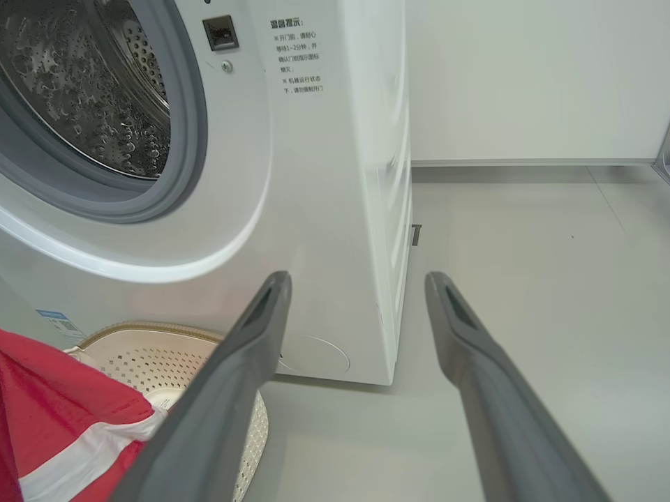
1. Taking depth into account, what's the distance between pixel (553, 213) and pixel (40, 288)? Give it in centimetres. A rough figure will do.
It's about 99 cm.
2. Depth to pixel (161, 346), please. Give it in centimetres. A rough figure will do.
About 49 cm.
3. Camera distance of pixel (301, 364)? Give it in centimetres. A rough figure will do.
48 cm, roughly.
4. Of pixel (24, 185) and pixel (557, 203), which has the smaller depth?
Should be pixel (24, 185).
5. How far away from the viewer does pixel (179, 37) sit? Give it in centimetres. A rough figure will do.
Pixel (179, 37) sits about 26 cm away.
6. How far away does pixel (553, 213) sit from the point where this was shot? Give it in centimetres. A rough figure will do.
It's roughly 78 cm from the lens.
